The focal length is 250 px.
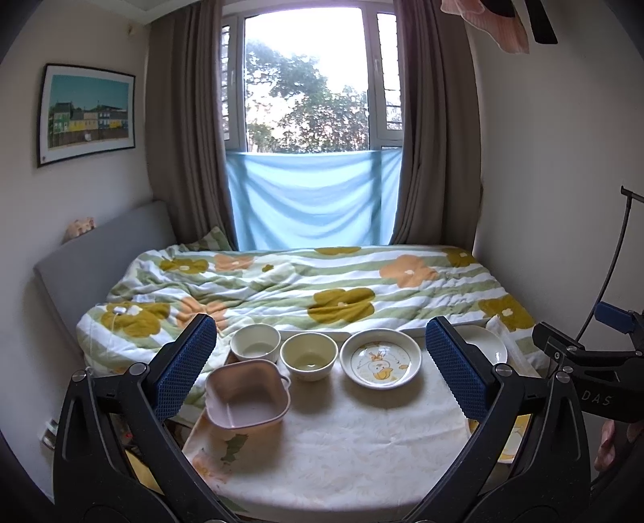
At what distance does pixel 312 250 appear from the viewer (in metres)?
1.395

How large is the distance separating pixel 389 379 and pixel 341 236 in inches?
51.79

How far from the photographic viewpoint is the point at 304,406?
38.5cm

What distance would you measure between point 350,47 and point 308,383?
1.837 meters

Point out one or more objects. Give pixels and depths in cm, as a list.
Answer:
- pink square bowl (246, 398): 39.6 cm
- cream bowl (309, 355): 49.2 cm
- small duck plate (380, 364): 47.4 cm
- white bowl (256, 342): 52.5 cm

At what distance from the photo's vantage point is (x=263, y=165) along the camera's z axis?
1552mm

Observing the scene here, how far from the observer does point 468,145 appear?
1.242m

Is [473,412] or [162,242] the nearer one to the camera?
[473,412]

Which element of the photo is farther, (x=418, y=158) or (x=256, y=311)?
(x=418, y=158)

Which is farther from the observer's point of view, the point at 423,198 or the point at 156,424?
the point at 423,198

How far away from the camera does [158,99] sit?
1151mm

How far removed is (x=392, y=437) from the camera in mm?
307

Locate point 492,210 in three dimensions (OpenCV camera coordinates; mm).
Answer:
(993, -211, 1194)

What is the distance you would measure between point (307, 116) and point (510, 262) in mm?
1506

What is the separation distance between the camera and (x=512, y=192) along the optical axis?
986 millimetres

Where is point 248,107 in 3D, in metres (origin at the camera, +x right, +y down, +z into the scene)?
(-0.500, -0.939, 1.431)

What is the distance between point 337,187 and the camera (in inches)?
63.05

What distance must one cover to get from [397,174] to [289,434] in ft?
5.057
